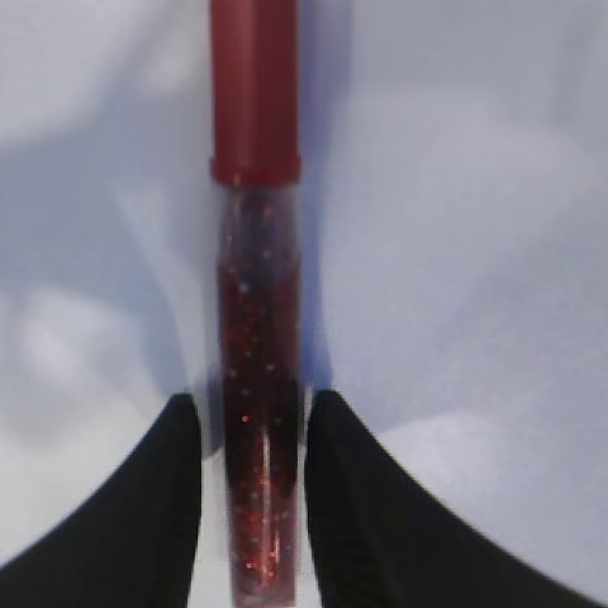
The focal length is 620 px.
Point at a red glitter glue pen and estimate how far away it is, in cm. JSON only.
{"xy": [255, 32], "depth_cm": 8.3}
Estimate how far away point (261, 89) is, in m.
0.086
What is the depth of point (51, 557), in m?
0.068
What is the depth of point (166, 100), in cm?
9.9
